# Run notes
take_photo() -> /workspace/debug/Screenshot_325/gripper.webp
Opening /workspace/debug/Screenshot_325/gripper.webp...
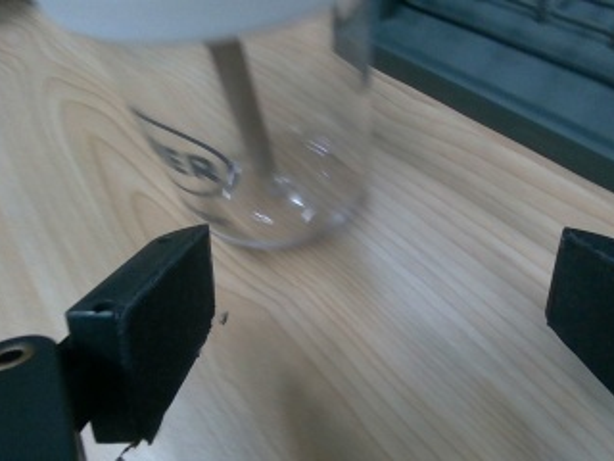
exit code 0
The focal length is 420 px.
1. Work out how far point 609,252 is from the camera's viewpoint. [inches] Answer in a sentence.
The z-distance from the camera to point 609,252 is 3 inches.
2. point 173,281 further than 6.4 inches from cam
No.
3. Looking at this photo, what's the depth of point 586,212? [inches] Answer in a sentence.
The distance between the lens and point 586,212 is 6 inches.
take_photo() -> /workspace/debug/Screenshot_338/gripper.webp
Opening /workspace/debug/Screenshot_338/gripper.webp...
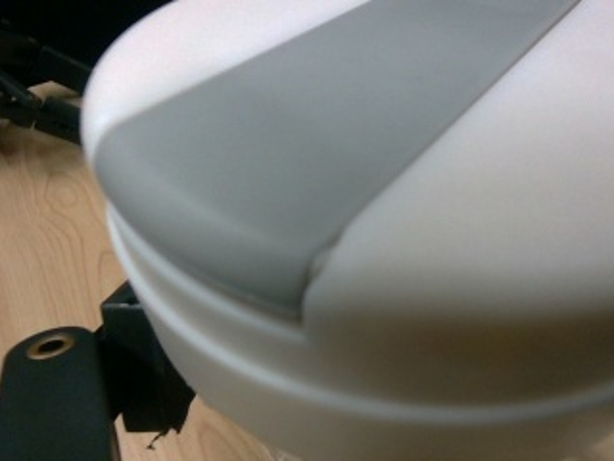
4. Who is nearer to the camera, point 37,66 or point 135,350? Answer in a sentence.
Looking at point 37,66 and point 135,350, what sits nearer the lens is point 135,350.
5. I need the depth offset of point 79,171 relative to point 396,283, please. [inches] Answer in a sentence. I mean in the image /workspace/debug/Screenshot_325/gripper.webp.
The depth of point 79,171 exceeds that of point 396,283 by 2 inches.
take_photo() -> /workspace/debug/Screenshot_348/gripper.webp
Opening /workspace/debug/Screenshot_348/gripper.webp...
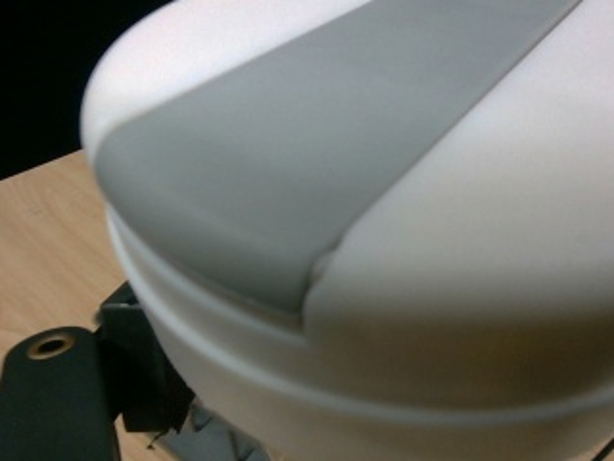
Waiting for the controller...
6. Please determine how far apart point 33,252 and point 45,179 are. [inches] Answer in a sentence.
The vector from point 33,252 to point 45,179 has a length of 5 inches.
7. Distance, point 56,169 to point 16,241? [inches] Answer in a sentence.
The distance separating point 56,169 and point 16,241 is roughly 5 inches.
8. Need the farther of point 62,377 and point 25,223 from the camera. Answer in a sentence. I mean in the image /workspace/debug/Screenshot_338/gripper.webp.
When point 62,377 and point 25,223 are compared by camera distance, the farther is point 25,223.
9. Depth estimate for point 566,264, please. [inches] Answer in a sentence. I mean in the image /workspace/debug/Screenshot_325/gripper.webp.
The photo places point 566,264 at a depth of 3 inches.
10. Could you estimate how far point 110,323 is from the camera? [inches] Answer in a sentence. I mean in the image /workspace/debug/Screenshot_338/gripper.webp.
Relative to the camera, point 110,323 sits at a depth of 3 inches.
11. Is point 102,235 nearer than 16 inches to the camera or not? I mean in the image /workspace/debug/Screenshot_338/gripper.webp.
Yes.
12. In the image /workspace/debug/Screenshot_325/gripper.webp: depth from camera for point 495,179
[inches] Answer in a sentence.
Point 495,179 is at a depth of 6 inches.
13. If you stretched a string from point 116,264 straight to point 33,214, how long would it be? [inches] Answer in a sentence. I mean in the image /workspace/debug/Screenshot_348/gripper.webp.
Between point 116,264 and point 33,214, the distance is 5 inches.
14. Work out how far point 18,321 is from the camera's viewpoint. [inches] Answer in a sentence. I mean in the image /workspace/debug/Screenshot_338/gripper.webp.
The distance between the lens and point 18,321 is 8 inches.
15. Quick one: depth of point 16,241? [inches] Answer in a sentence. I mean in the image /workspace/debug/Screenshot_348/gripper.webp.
Along the camera's viewing axis, point 16,241 is 15 inches out.
